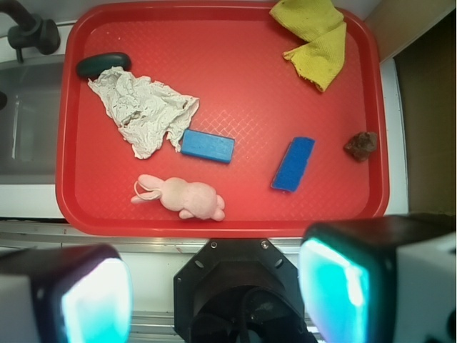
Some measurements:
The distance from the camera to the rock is 10.8 inches.
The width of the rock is 1.5 inches.
